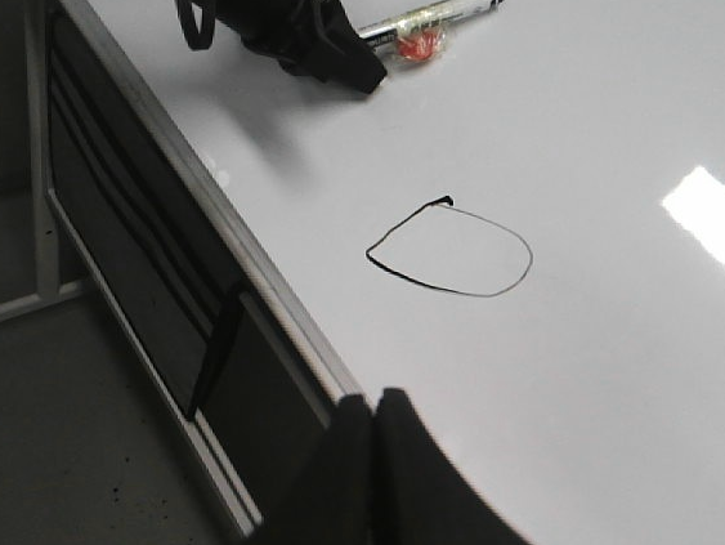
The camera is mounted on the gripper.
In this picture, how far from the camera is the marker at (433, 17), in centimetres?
About 43.8 centimetres.
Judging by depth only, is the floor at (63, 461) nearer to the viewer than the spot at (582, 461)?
No.
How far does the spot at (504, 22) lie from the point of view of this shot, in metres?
About 0.437 metres.
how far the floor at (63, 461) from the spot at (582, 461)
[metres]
About 1.043 metres.
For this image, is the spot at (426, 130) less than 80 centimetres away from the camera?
Yes.
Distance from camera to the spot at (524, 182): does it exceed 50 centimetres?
No.
